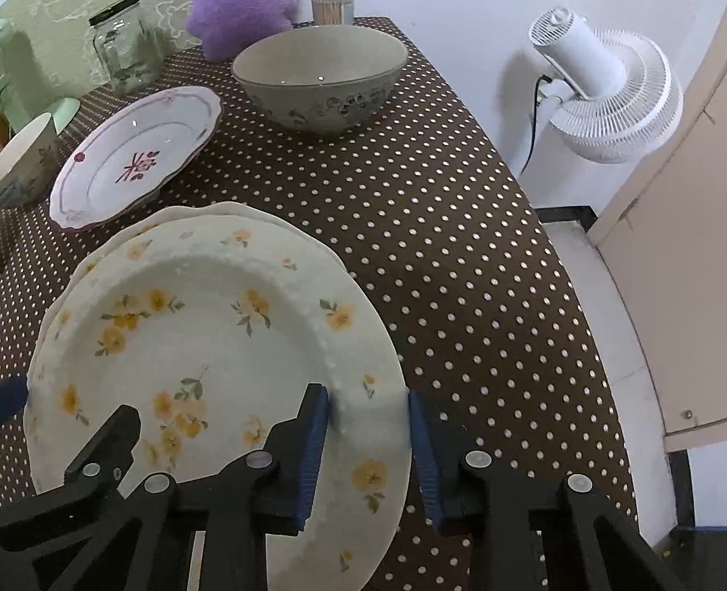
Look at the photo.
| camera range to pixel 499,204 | 8.8 inches |
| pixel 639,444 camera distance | 30.3 inches |
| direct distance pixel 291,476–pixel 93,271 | 6.2 inches |
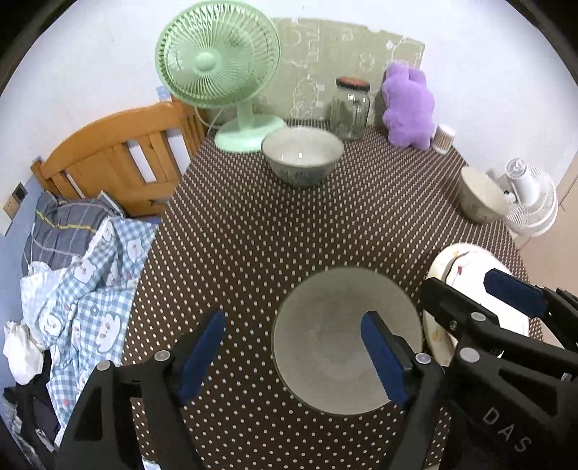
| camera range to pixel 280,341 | 6.3 inches |
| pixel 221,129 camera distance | 17.5 inches |
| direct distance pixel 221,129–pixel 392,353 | 20.9 inches |
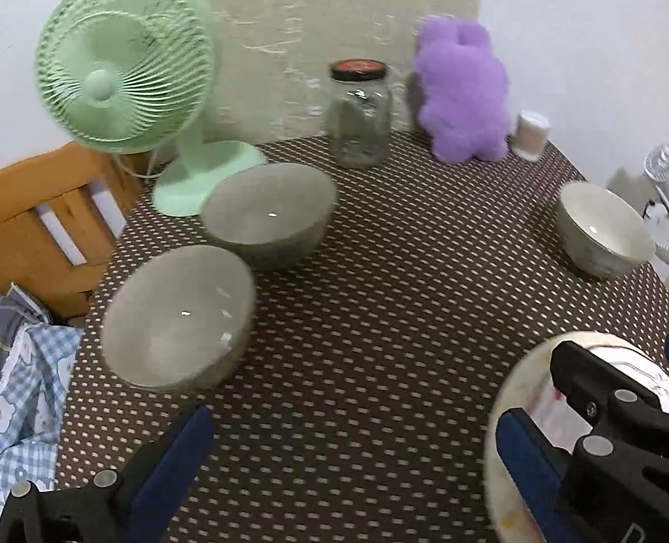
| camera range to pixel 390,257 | 13.5 inches |
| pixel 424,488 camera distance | 7.8 inches |
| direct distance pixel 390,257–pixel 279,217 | 4.7 inches |
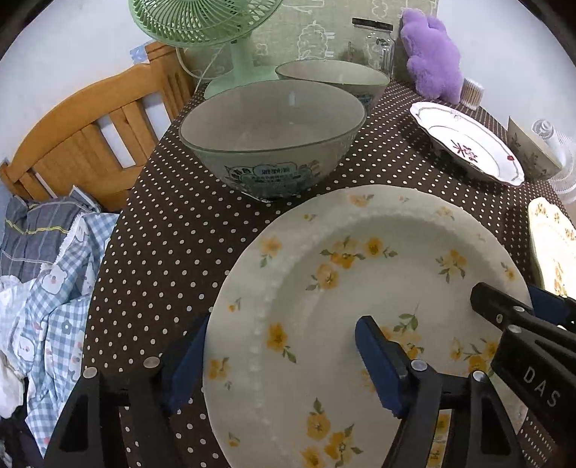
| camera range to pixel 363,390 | 3.8 inches |
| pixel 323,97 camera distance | 6.5 inches |
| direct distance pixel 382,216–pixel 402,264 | 1.3 inches |
